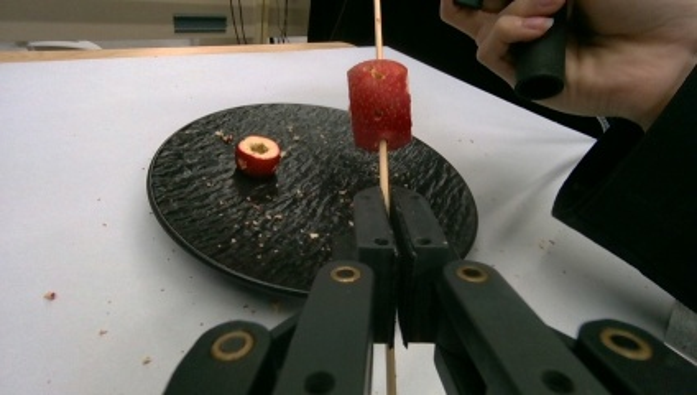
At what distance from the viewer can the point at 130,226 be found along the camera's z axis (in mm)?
197

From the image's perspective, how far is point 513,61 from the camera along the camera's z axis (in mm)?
196

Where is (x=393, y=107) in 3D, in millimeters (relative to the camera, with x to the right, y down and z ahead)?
(14, -27, 107)

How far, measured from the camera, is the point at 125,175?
230mm

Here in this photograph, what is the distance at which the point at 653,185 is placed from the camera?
173 millimetres

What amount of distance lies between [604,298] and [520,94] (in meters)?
0.140

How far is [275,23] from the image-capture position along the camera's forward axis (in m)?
1.577

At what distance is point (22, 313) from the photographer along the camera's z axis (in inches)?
5.81

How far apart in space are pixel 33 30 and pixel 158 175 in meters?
1.382

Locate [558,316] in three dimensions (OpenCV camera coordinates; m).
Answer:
(0.121, 0.069, 0.202)

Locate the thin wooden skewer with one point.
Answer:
[382, 170]

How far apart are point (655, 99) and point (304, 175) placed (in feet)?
0.654

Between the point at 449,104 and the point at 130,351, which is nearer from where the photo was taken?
the point at 130,351

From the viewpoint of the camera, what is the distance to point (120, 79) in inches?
13.32

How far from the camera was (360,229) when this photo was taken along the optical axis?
8.6 cm

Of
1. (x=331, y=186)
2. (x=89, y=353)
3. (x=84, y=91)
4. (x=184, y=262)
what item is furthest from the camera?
(x=84, y=91)

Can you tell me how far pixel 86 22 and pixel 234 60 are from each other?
112.1 centimetres
